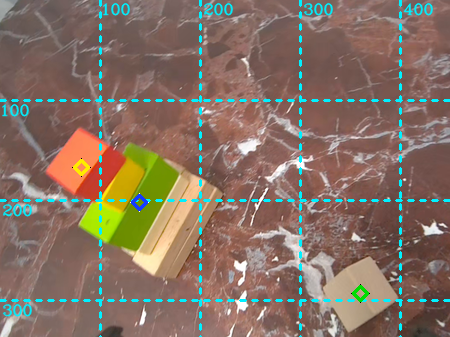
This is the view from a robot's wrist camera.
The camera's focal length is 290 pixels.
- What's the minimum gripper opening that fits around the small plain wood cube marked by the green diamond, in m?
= 0.039
